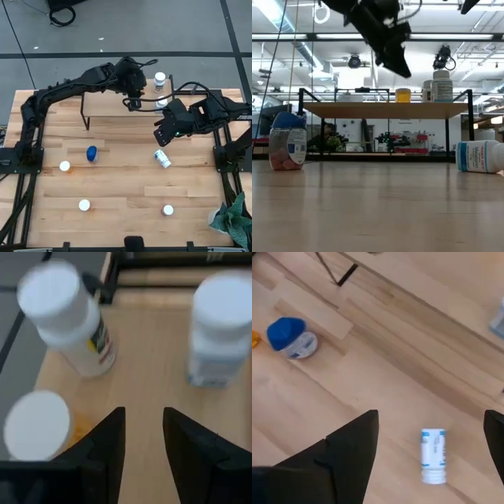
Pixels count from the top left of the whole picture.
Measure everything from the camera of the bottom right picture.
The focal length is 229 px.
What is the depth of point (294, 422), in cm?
42.9
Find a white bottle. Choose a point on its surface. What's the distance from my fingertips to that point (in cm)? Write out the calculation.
Where the fingertips would meet: pixel (434, 419), depth ≈ 10.9 cm
White bottle: pixel (433, 456), depth ≈ 34.6 cm
Ahead = object depth − fingertip depth = 34.6 − 10.9 = 23.7 cm
Right of the fingertips ≈ 2.2 cm
Down from the fingertips ≈ 9.7 cm
Straight-line distance = √(ahead² + right² + down²) = √(23.7² + 2.2² + 9.7²) = 25.7 cm
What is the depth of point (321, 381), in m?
0.441
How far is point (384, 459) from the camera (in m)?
0.400
